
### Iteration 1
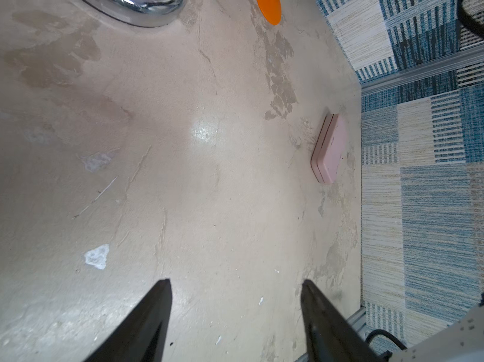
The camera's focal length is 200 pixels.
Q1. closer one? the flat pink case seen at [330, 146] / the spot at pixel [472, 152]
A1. The flat pink case seen at [330, 146]

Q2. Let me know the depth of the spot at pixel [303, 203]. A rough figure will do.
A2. Around 16 inches

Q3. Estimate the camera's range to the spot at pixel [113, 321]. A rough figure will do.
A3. Around 6 inches

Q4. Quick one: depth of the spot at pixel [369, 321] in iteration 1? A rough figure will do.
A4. Around 27 inches

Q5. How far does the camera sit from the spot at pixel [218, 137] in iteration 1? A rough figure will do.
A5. Around 10 inches


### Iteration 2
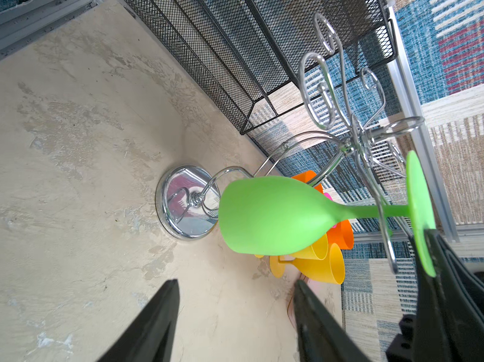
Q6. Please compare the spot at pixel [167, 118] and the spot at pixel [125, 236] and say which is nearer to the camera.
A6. The spot at pixel [125, 236]


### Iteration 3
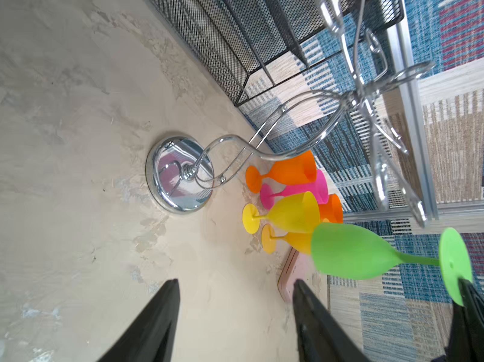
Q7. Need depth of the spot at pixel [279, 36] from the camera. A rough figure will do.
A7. Around 17 inches


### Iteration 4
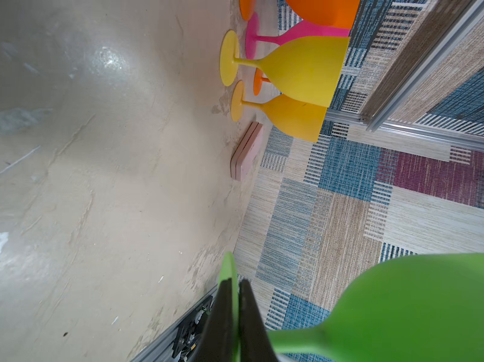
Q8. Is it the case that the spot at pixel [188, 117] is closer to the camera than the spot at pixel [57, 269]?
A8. No

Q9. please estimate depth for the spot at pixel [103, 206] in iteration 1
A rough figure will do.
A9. Around 6 inches

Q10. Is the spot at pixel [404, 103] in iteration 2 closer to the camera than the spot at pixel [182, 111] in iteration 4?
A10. No

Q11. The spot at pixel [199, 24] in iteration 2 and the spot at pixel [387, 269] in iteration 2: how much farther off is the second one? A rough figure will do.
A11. Around 16 inches

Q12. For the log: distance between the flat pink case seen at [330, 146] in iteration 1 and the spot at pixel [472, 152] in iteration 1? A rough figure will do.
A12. Around 19 inches

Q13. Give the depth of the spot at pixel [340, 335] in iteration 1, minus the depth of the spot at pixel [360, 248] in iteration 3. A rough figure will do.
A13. -9 inches

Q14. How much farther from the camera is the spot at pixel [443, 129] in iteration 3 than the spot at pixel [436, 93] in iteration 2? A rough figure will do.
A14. 4 inches

